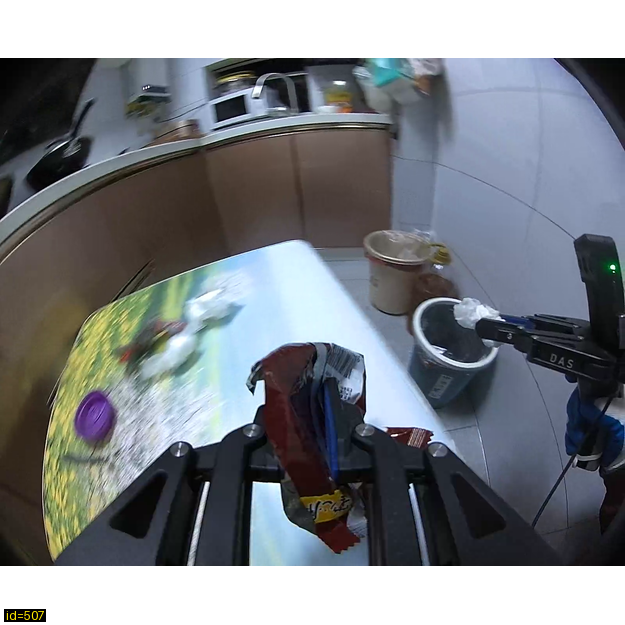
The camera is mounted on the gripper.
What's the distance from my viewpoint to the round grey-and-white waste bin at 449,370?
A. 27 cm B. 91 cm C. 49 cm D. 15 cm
C. 49 cm

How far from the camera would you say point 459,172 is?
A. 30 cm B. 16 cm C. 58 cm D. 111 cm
C. 58 cm

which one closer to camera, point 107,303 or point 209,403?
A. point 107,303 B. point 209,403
B. point 209,403

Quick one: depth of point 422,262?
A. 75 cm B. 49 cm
A. 75 cm

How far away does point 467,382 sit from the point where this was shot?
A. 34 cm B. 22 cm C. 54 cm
C. 54 cm

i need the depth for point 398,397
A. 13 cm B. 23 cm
B. 23 cm

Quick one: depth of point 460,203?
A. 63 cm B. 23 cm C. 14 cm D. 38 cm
A. 63 cm

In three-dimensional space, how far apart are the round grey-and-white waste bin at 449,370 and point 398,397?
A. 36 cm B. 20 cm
A. 36 cm

